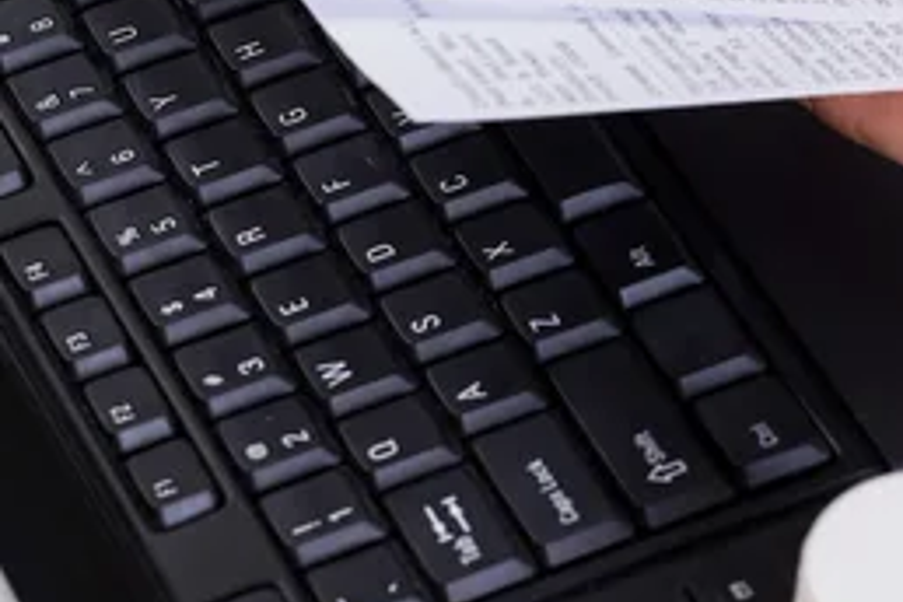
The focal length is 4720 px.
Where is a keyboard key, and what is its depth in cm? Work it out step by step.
Position in the image: (642, 435)
Edge pixels: (582, 355), (701, 512)
Size in pixels = √((701 - 582)² + (512 - 355)²) = 197 px
True size ≈ 3.5 cm
Distance = focal length × true size / size in pixels = 4720 × 3.5 / 197 = 83.9 cm
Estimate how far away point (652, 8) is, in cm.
87.5
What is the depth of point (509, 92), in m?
0.831
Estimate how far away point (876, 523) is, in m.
0.783
